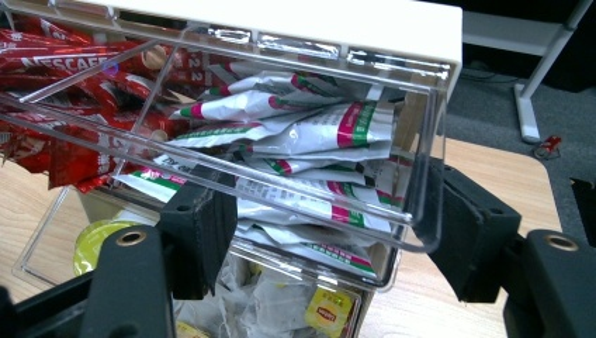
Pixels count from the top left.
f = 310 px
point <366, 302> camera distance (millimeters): 203
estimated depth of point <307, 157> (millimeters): 146
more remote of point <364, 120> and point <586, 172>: point <586, 172>
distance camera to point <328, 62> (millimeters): 141
